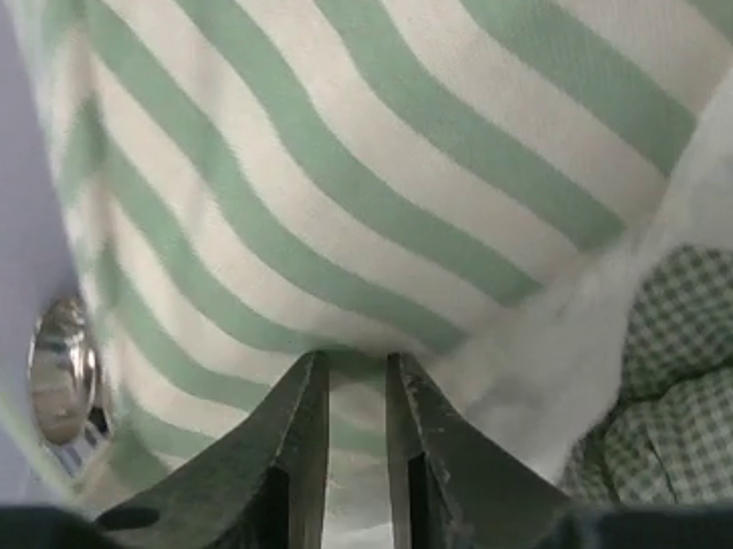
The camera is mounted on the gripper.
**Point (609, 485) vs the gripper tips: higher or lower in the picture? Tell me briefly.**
Point (609, 485) is lower in the picture.

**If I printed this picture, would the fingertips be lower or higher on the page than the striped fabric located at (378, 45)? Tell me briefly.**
The fingertips are lower in the picture.

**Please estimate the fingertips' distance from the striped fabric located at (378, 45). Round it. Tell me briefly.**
Straight-line range from the fingertips to the striped fabric located at (378, 45): 6 cm.

